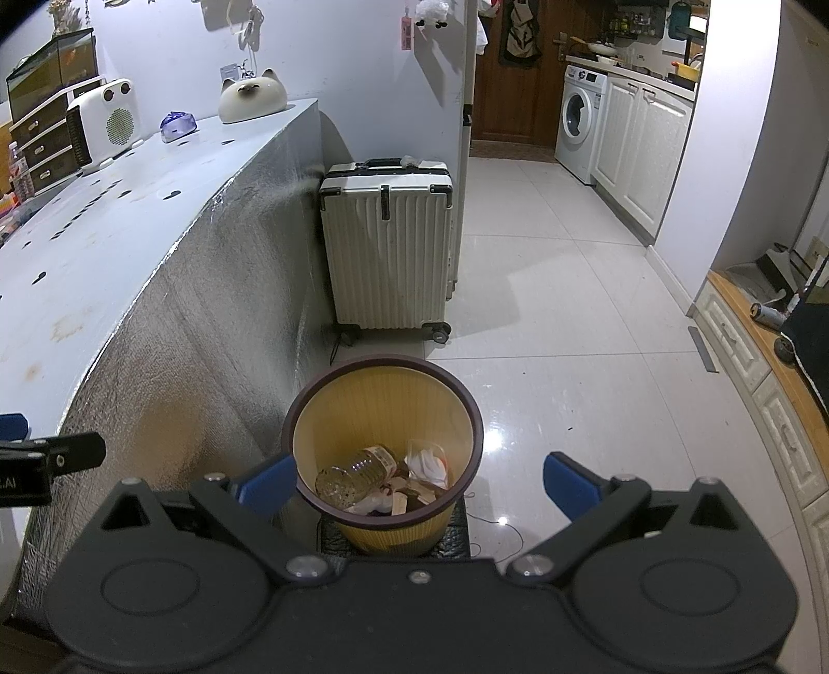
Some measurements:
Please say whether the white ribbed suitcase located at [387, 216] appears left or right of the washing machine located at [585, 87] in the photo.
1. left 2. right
1.
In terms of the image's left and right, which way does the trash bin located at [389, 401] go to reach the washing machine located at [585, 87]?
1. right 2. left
1.
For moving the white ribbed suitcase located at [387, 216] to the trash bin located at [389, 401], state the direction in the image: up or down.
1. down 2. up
1.
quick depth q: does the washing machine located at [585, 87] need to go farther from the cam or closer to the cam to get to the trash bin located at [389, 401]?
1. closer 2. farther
1.
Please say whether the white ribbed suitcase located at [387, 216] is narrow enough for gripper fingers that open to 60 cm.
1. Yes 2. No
1.
